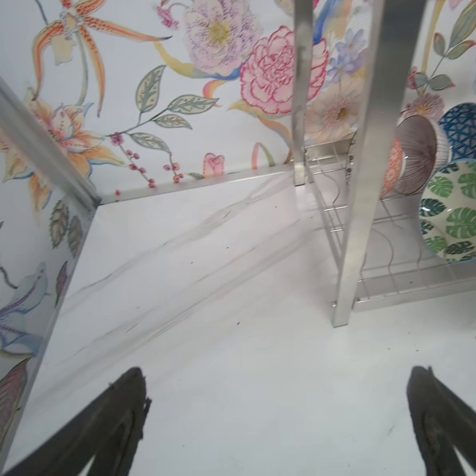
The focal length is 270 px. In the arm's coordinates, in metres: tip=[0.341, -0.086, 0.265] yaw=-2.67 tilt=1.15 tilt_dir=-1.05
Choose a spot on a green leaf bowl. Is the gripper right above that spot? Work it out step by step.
Green leaf bowl: at (464, 210)
Where the gripper would land: (300, 437)
Offset right in the image ~ 0.248 m
Offset up in the image ~ 0.233 m
Image right, in the arm's axes = (cos(yaw), sin(yaw)) = (cos(-2.67), sin(-2.67)) = (-0.891, -0.454)
Image up, in the arm's axes = (-sin(yaw), cos(yaw)) = (0.454, -0.891)
Move = offset right * image right + offset up * image up = 0.248 * (-0.891, -0.454) + 0.233 * (0.454, -0.891) = (-0.115, -0.320) m
Goal = tip + move = (0.341, -0.086) + (-0.115, -0.320) = (0.226, -0.406) m
Distance to move = sqrt((-0.115)**2 + (-0.320)**2) = 0.340 m
Lined up (within 0.02 m)? 0.340 >= 0.02, so no
